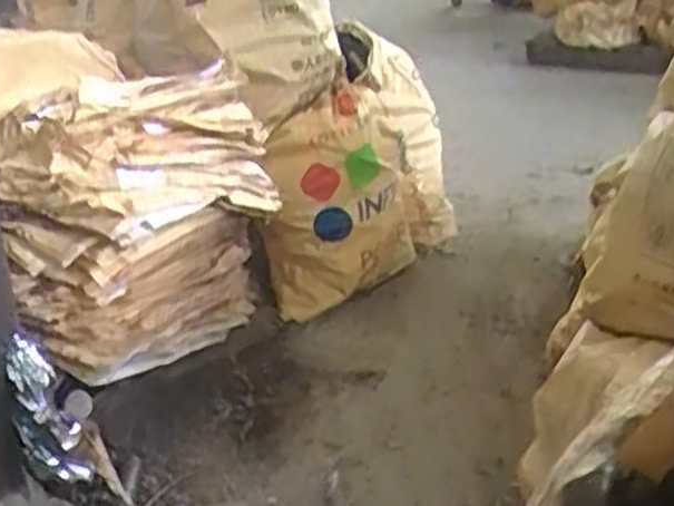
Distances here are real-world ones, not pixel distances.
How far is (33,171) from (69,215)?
0.282ft

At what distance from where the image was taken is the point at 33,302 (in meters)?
1.265

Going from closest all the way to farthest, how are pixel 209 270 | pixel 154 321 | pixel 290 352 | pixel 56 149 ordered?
pixel 56 149 → pixel 154 321 → pixel 209 270 → pixel 290 352

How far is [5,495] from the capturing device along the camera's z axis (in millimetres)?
1271

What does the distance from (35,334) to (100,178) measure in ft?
0.811

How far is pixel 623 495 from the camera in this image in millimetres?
855

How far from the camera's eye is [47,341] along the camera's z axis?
4.167ft

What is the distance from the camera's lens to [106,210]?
120.4 centimetres

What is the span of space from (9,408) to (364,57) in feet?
3.691

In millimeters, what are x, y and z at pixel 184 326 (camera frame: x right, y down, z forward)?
(-259, 124, 1490)

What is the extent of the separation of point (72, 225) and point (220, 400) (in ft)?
1.596

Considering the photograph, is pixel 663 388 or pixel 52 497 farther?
pixel 52 497

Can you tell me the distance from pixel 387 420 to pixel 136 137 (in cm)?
66.0

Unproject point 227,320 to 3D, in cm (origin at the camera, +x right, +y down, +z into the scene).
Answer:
(-20.0, 12.4, 161.5)

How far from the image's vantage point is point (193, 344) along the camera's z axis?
4.953ft

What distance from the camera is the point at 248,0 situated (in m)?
1.716

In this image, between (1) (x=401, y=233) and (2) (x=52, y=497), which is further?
(1) (x=401, y=233)

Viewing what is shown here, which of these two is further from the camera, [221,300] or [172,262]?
[221,300]

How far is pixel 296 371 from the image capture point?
1.720 m

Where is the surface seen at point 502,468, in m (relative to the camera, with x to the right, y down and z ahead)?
(0.264, 0.344, 1.425)

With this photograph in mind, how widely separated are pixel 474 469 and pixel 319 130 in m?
0.715

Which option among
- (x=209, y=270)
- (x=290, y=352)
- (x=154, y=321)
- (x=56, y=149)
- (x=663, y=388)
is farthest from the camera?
(x=290, y=352)

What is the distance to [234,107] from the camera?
4.917 ft
